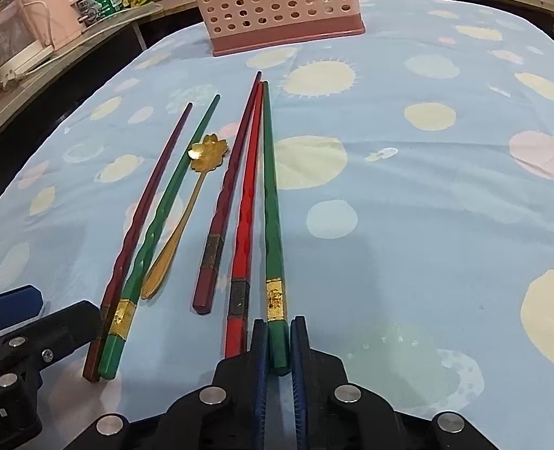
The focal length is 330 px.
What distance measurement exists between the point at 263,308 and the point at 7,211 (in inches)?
12.21

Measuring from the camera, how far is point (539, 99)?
0.629 feet

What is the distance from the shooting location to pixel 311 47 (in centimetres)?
31.3

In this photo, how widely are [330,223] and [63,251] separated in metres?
0.178

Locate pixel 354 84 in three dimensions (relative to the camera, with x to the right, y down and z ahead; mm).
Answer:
(61, -112, 243)

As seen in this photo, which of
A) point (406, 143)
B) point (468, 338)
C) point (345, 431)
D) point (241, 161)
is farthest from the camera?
point (241, 161)

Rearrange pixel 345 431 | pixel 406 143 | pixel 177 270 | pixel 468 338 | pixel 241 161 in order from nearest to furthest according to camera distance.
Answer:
pixel 345 431 < pixel 468 338 < pixel 177 270 < pixel 406 143 < pixel 241 161

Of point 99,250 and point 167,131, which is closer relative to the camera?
point 99,250

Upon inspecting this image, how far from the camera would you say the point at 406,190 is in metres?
0.161

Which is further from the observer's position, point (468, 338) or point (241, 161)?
point (241, 161)

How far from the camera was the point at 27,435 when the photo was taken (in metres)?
0.063

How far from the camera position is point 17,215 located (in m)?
0.251

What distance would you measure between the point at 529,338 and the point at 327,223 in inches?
4.19

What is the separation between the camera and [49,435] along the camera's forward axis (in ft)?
0.361

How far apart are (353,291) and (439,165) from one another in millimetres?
90

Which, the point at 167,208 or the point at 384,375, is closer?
the point at 384,375

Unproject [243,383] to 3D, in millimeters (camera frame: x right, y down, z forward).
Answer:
(-9, 43, 84)

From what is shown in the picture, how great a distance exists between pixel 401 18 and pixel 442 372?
427 millimetres

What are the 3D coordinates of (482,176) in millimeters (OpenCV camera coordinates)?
(111, -28, 154)

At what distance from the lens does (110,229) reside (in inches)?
7.72

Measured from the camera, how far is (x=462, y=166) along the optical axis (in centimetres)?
16.2

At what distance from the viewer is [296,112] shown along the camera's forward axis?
231 mm

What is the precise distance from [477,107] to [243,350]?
0.216 m
